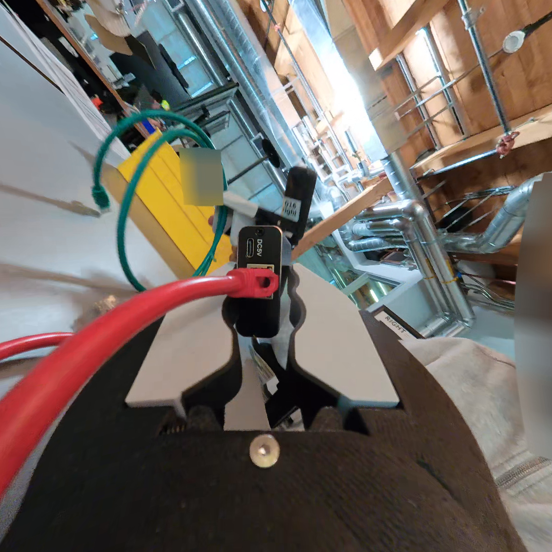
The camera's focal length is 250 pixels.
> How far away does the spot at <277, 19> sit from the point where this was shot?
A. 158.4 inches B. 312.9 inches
A
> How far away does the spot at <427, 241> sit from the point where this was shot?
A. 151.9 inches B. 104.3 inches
B
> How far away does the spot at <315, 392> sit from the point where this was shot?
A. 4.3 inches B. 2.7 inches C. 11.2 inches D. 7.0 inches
B
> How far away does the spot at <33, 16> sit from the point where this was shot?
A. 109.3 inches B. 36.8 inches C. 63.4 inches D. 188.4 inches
C
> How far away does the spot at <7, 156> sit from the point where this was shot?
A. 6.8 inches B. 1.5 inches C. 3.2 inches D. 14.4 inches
A
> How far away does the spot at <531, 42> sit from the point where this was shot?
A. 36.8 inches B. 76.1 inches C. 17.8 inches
B
